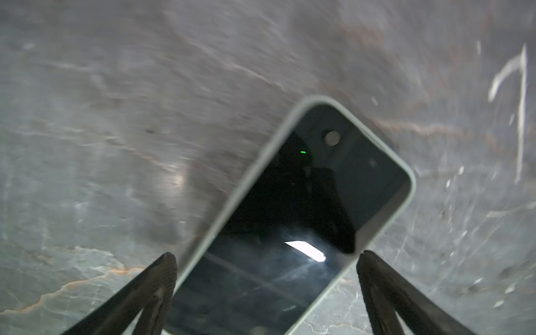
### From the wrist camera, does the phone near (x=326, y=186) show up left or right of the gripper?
right

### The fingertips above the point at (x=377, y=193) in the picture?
no

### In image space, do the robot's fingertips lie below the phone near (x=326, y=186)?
yes

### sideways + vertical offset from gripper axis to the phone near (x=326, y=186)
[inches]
1.3 inches to the right; 1.1 inches up

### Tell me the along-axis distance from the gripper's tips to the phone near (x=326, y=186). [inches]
1.0 inches

